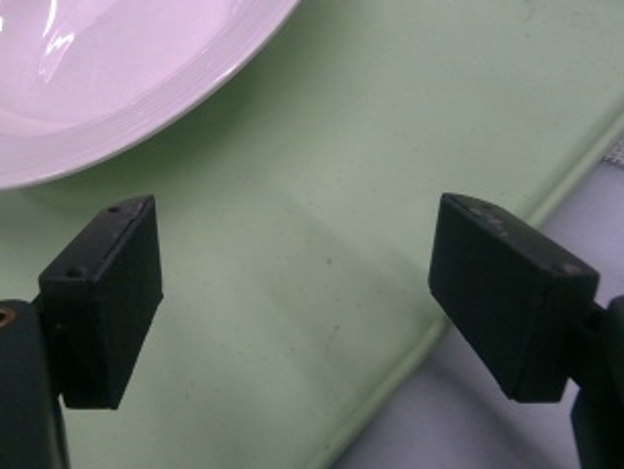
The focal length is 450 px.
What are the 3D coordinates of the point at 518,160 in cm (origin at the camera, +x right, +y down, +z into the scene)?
(5.9, -2.1, 13.4)

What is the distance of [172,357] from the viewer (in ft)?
0.431

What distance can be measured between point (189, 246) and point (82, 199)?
5.9cm

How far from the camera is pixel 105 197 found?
169mm

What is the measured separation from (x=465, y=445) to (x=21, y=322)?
97 millimetres

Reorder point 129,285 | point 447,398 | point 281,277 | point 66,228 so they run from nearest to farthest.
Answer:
point 129,285
point 447,398
point 281,277
point 66,228

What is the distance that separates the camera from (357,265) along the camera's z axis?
0.430ft

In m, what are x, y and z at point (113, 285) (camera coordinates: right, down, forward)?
(-0.033, 0.008, 0.071)

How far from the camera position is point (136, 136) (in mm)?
130

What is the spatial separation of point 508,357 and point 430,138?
84 mm

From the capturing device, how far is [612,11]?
14.9cm

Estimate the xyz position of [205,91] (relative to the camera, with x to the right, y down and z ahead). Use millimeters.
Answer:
(-32, -43, 130)

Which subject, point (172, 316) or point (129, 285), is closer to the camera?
point (129, 285)

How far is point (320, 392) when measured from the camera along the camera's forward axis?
0.384 feet

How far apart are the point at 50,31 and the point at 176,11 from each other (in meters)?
0.075

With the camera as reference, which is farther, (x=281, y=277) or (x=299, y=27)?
(x=299, y=27)

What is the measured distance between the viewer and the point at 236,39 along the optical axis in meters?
0.141

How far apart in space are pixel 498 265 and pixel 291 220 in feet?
0.246

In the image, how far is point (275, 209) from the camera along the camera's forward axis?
0.147m

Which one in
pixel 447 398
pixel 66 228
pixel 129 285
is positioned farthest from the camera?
pixel 66 228

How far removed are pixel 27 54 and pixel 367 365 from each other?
0.749ft

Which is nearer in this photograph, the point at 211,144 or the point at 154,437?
the point at 154,437

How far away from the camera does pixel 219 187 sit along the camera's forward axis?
0.515 feet
